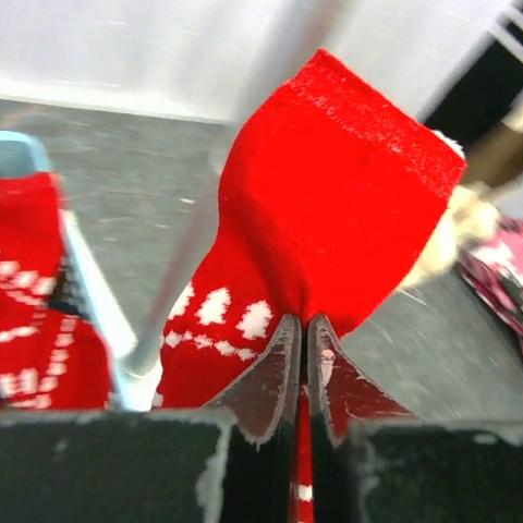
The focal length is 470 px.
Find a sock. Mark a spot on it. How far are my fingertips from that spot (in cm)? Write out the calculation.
Where the fingertips would meet: at (305, 322), depth ≈ 14.9 cm
Sock: at (340, 177), depth ≈ 15.3 cm
Ahead = object depth − fingertip depth = 15.3 − 14.9 = 0.4 cm
Right of the fingertips ≈ 1.1 cm
Down from the fingertips ≈ -4.7 cm
Total distance = √(ahead² + right² + down²) = √(0.4² + 1.1² + (-4.7)²) = 4.8 cm
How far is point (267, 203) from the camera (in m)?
0.150
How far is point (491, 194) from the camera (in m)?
0.388
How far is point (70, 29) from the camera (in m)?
0.527
